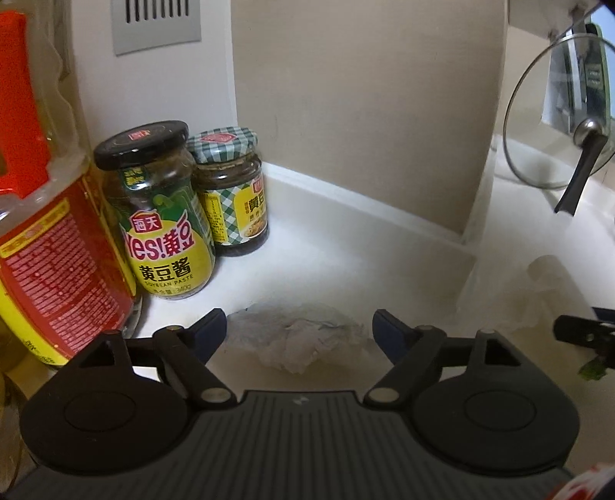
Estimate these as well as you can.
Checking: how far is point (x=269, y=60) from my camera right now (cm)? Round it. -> 20 cm
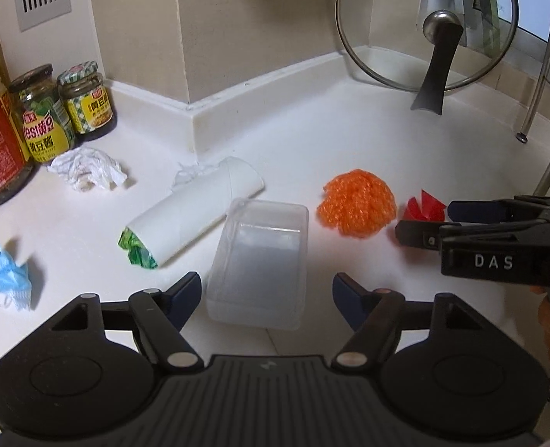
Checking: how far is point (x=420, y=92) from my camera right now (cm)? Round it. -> 38 cm
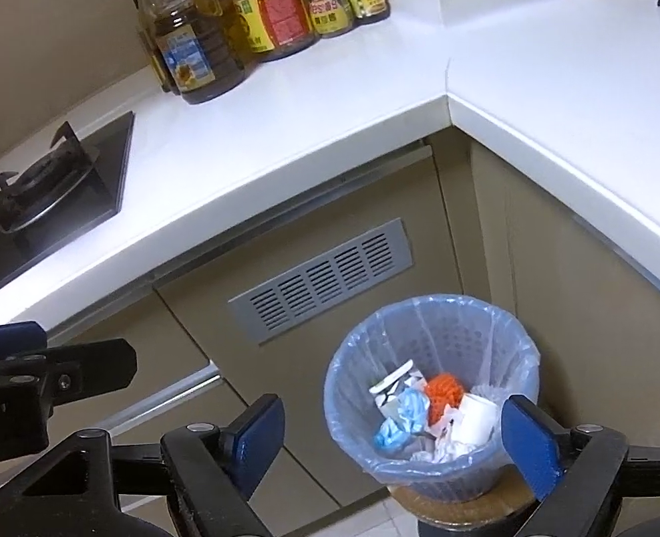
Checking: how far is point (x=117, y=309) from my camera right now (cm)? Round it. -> 52 cm
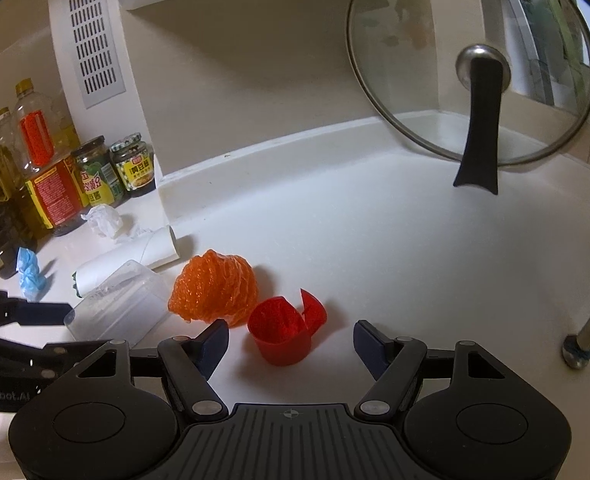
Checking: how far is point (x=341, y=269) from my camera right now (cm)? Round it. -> 22 cm
